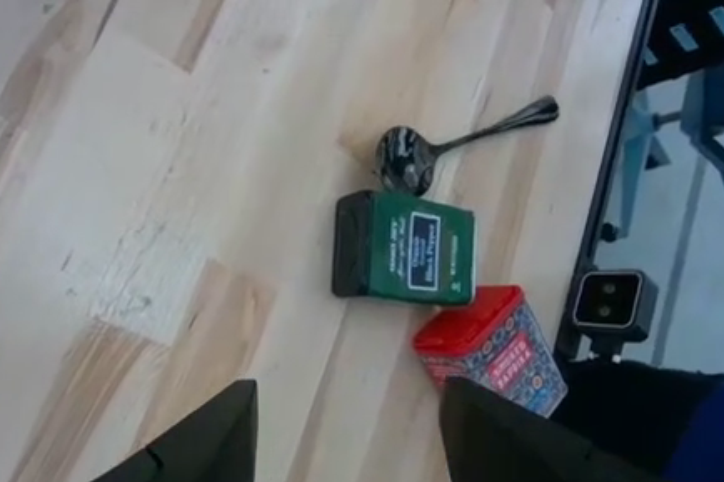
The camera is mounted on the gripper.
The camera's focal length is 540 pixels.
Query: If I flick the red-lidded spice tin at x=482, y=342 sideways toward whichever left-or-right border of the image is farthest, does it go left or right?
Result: Left
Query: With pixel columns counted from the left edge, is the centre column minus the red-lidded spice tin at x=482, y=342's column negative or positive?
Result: Negative
